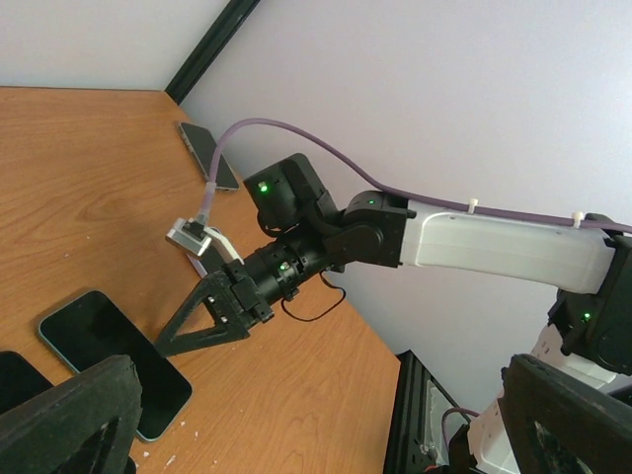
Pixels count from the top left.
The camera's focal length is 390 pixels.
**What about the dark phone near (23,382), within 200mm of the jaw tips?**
No.

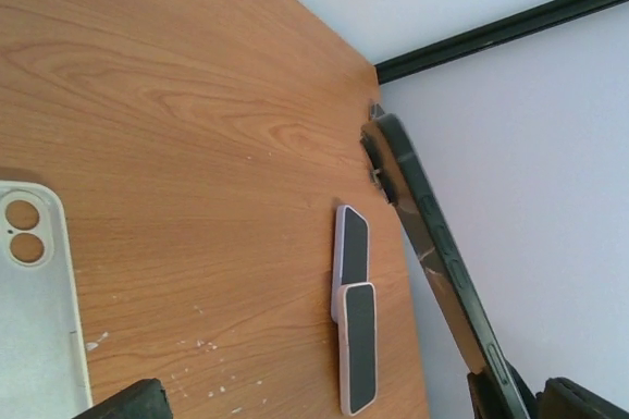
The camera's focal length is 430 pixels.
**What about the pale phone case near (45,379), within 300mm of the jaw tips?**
Yes.

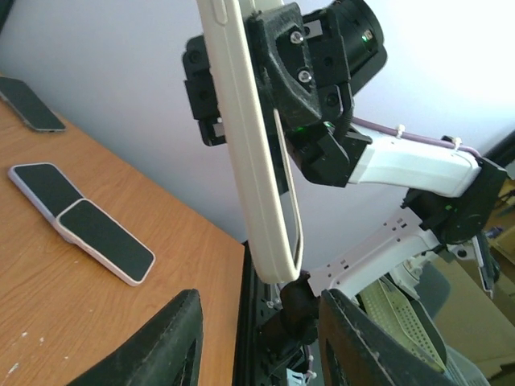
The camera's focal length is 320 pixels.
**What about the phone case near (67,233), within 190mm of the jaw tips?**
No.

